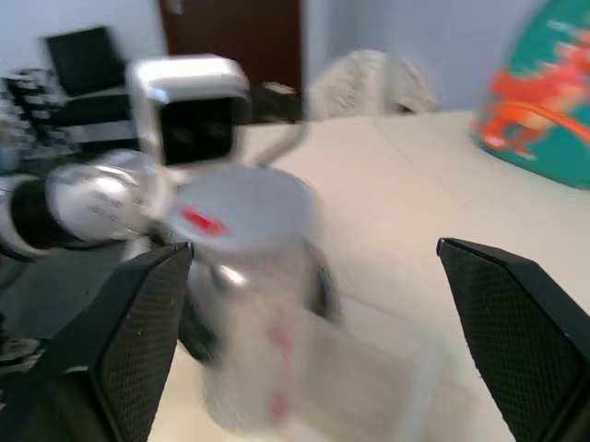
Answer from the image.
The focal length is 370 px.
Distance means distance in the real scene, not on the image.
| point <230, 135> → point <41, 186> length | 18 centimeters |
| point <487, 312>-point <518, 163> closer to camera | point <487, 312> |
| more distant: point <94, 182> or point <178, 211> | point <94, 182> |
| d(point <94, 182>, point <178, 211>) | 15 centimeters |
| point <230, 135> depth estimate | 19 centimeters |
